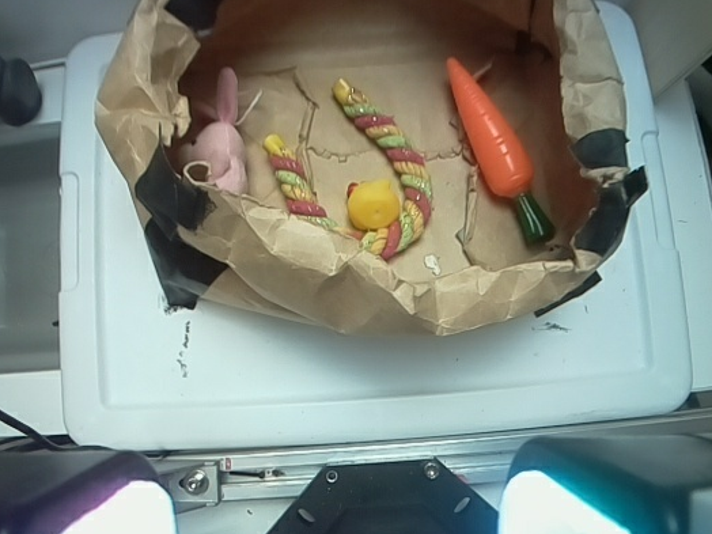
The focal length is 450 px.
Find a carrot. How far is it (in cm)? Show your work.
Pixel: (493, 140)
Edge pixels: (451, 59), (542, 241)
Size in pixels = √((542 − 451)² + (241 − 59)²) = 203 px
True size ≈ 13.2 cm
Distance from the camera = focal length × true size ÷ size in pixels = 450 × 13.2 ÷ 203 = 29.3 cm
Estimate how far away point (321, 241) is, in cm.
18.5
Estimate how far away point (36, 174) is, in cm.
31.4
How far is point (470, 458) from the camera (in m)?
0.285
